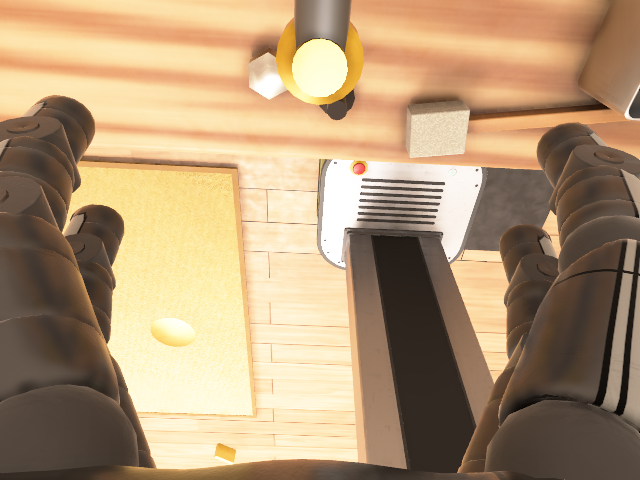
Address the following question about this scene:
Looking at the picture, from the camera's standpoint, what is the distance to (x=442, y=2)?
0.390 m

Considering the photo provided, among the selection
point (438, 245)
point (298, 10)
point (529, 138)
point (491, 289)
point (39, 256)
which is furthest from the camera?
point (491, 289)

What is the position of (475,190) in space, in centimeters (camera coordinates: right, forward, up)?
(43.2, 114.5, 13.8)

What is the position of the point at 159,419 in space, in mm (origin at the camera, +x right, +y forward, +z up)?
(-919, 2358, -1028)

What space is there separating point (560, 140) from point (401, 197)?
1061 mm

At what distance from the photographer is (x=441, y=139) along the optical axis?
0.441 metres

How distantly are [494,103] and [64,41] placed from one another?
45.0 centimetres

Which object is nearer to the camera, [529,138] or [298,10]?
[298,10]

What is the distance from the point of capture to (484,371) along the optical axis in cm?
85.4

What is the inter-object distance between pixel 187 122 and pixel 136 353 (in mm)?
1799

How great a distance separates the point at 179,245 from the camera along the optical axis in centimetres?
156.5

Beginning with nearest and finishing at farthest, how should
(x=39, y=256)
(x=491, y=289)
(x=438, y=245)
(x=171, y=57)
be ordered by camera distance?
1. (x=39, y=256)
2. (x=171, y=57)
3. (x=438, y=245)
4. (x=491, y=289)

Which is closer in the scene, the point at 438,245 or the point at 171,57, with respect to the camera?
the point at 171,57

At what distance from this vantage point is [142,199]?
1442 mm

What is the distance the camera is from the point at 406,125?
460mm

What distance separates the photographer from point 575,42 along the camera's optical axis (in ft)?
1.346

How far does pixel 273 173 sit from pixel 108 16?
3.279 feet

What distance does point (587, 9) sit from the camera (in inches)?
15.46

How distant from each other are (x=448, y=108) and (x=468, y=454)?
0.402 metres

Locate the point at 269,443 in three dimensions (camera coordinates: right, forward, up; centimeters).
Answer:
(-30.9, 251.9, -124.5)

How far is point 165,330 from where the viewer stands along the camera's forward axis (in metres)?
1.856

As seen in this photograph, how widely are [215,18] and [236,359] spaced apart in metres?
1.800

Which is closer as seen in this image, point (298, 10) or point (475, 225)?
point (298, 10)
